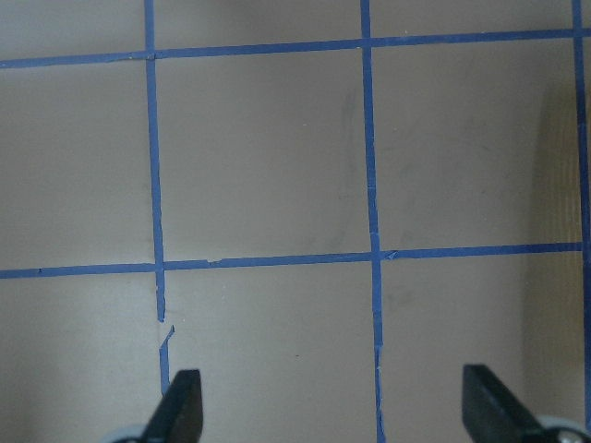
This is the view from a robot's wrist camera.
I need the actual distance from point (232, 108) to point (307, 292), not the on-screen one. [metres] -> Approximately 0.223 metres.
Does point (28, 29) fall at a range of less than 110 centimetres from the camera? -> Yes
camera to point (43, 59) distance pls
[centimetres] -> Estimated at 48.3 centimetres.
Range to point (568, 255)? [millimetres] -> Roughly 477 millimetres.
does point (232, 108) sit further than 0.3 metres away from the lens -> Yes
